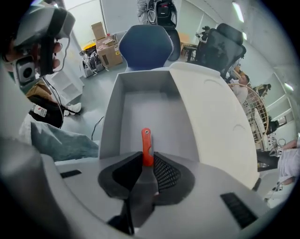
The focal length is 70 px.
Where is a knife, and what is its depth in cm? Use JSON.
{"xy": [146, 145], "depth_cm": 11.0}
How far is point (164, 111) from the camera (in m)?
0.15
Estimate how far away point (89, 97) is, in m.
1.06
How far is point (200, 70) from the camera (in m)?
0.11
